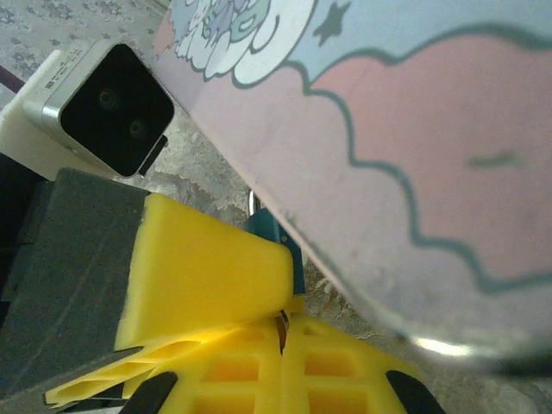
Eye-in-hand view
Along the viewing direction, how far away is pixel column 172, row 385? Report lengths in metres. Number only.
0.060
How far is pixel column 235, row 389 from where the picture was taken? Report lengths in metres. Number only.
0.059
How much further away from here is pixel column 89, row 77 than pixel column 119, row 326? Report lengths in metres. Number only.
0.052
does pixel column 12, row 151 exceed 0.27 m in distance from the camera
No.
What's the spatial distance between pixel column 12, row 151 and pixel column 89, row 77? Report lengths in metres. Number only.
0.040
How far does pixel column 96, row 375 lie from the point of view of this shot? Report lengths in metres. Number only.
0.071
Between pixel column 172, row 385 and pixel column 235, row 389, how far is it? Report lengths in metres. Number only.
0.011
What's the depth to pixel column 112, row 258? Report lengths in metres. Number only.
0.072
